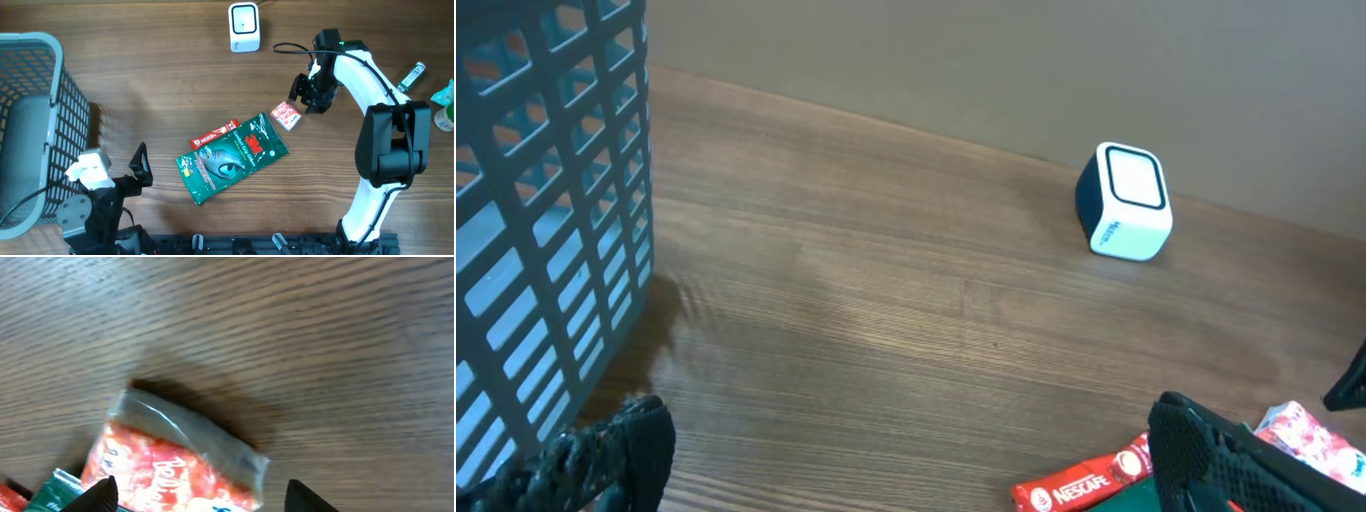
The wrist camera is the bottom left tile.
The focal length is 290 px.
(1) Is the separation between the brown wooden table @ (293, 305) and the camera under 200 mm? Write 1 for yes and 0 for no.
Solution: 1
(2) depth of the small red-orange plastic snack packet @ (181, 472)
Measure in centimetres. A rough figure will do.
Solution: 11 cm
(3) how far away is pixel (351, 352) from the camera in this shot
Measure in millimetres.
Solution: 104 mm
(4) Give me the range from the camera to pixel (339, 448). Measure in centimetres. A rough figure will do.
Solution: 13 cm
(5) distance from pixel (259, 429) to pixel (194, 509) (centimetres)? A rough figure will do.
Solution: 4 cm
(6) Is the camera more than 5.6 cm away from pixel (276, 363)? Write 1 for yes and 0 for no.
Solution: 1
